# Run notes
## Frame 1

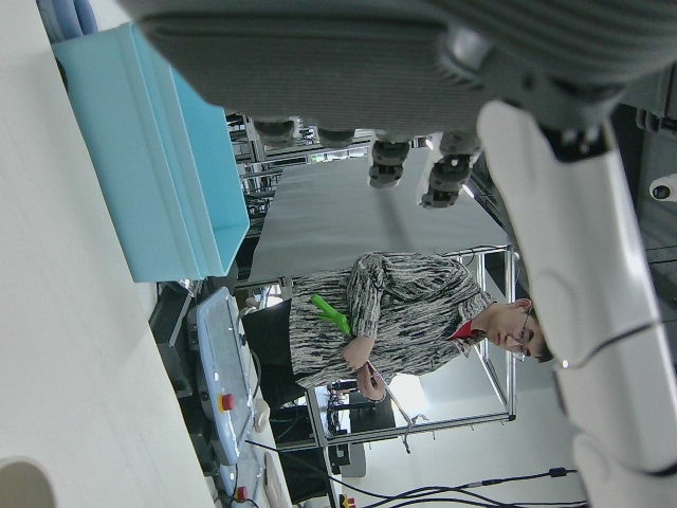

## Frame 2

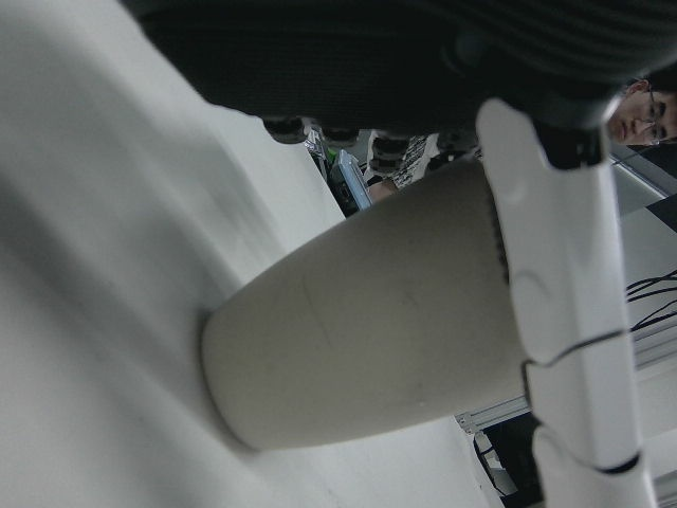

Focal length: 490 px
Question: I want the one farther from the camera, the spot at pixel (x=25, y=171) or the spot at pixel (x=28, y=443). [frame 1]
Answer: Of the spot at pixel (x=25, y=171) and the spot at pixel (x=28, y=443), the one with the larger depth is the spot at pixel (x=25, y=171).

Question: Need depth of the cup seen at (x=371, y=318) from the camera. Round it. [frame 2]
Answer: The distance from the camera to the cup seen at (x=371, y=318) comes out to 14 centimetres.

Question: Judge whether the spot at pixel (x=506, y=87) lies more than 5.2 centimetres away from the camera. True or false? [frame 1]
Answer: true

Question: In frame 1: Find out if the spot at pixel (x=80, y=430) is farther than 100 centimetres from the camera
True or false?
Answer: false

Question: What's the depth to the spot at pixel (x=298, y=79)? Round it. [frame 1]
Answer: Looking through the camera, the spot at pixel (x=298, y=79) is about 10 centimetres away.

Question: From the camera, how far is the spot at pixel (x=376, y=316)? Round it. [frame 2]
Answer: The z-distance from the camera to the spot at pixel (x=376, y=316) is 13 centimetres.

